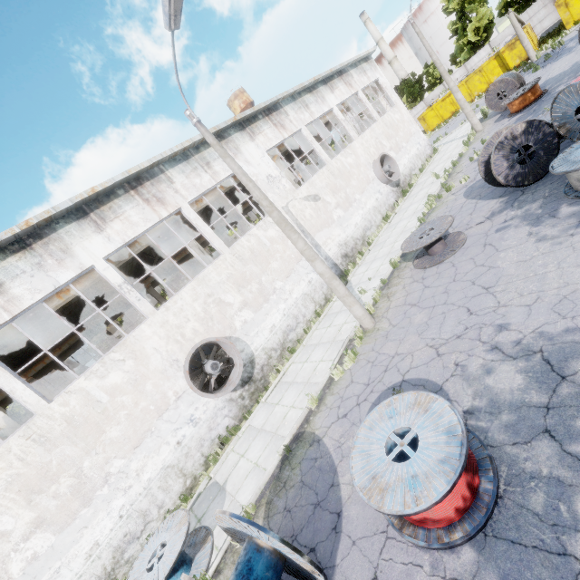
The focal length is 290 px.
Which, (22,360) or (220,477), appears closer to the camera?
(220,477)

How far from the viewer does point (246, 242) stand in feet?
44.7

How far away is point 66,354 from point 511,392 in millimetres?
28944

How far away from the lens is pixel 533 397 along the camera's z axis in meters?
4.80

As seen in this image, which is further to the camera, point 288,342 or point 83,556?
point 288,342

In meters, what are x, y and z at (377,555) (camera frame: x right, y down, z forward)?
(1.39, 4.21, 4.61)

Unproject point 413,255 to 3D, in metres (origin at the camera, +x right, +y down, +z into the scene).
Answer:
(5.29, -1.49, 12.40)

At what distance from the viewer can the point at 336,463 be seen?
21.7ft

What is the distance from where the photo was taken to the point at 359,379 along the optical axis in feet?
27.6

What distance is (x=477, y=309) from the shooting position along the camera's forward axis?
286 inches

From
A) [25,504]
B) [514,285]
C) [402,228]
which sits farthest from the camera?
[402,228]

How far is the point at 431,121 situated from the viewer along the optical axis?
36.8m

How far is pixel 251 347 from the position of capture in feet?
40.9

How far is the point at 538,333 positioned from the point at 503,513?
11.0 ft

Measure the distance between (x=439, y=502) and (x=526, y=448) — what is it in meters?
1.72

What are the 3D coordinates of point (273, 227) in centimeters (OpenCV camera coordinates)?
(-85, -313, 1464)

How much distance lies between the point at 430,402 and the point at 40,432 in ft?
34.5

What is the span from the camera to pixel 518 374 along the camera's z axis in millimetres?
5258

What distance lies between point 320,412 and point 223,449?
4.79 meters

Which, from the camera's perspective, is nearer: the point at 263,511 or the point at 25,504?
the point at 263,511

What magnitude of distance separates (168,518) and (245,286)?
8.29m

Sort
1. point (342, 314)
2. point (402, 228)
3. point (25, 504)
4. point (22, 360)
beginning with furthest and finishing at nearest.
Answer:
point (22, 360), point (402, 228), point (342, 314), point (25, 504)

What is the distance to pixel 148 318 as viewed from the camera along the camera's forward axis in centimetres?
1079
